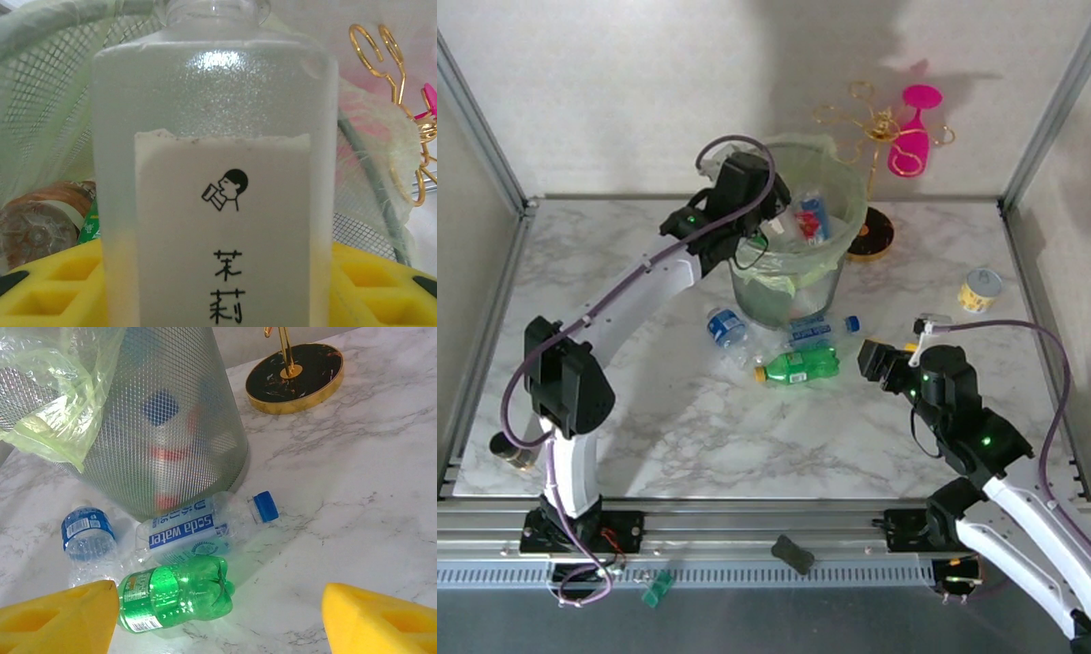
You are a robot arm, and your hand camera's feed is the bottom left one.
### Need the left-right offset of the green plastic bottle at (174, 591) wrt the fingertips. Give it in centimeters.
Roughly 4cm to the left for the green plastic bottle at (174, 591).

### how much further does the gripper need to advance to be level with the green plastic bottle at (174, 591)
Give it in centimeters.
It's 12cm.

